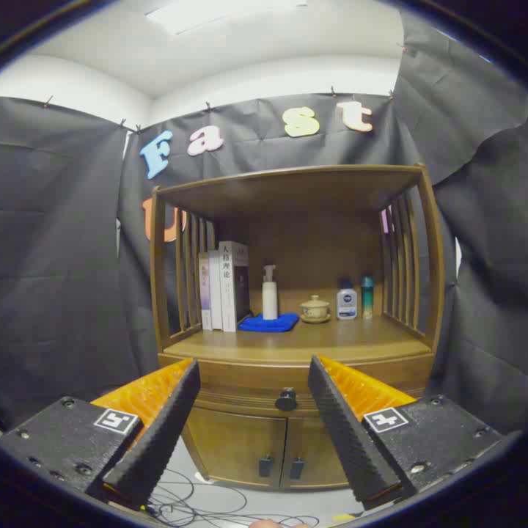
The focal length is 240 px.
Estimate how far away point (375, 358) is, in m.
0.349
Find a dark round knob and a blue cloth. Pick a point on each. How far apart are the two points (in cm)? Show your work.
Dark round knob: at (287, 404), depth ≈ 33.0 cm
Blue cloth: at (254, 325), depth ≈ 61.0 cm
Offset across the image ≈ 10.5 cm
Depth offset = 61.0 − 33.0 = 28.0 cm
Distance = √(offset across the image² + depth offset²) = √(10.5² + 28.0²) = 29.9 cm
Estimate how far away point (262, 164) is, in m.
1.138
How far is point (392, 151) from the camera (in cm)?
93.6
